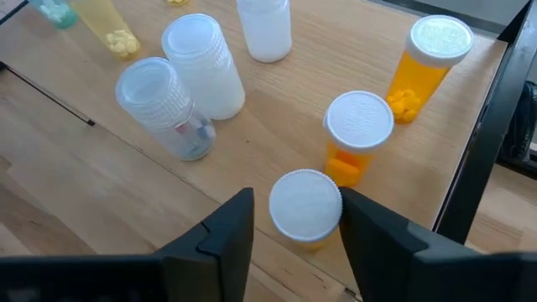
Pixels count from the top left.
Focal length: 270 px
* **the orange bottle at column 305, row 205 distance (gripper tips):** 1.5 cm.
